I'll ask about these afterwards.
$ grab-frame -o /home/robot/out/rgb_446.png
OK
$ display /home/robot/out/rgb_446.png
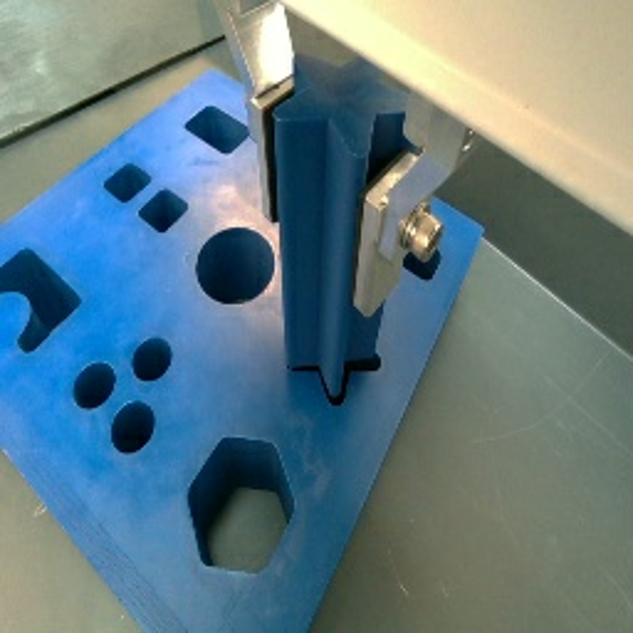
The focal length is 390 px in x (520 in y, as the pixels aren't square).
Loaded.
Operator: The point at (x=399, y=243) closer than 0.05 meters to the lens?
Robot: no
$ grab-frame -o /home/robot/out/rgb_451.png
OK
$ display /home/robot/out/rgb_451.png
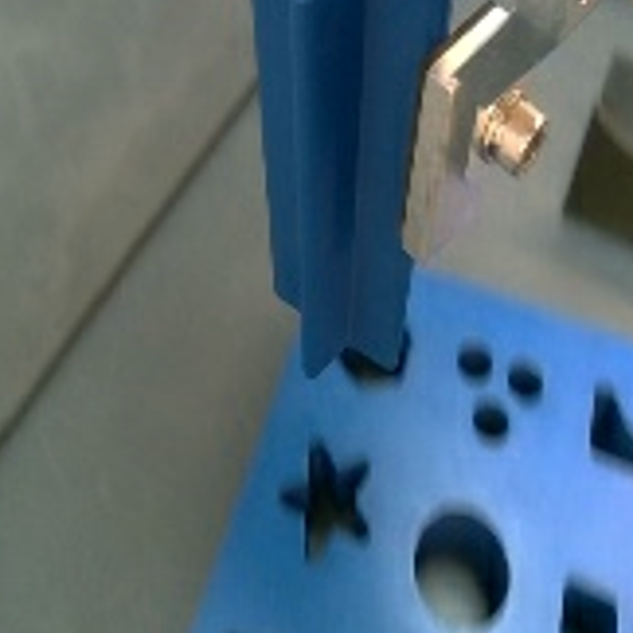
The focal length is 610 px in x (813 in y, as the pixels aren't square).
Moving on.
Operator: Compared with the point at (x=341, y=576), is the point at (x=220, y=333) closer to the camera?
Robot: no
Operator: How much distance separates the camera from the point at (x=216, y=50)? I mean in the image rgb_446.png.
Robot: Looks like 0.418 meters.
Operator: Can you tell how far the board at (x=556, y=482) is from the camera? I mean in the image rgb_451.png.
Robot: Roughly 0.296 meters from the viewpoint.
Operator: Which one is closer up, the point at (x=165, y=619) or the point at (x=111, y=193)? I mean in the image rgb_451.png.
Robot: The point at (x=165, y=619) is closer.
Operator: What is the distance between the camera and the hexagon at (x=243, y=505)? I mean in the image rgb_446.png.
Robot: Its depth is about 0.204 meters.
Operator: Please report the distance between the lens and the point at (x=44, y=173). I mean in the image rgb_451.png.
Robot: Close to 0.391 meters.
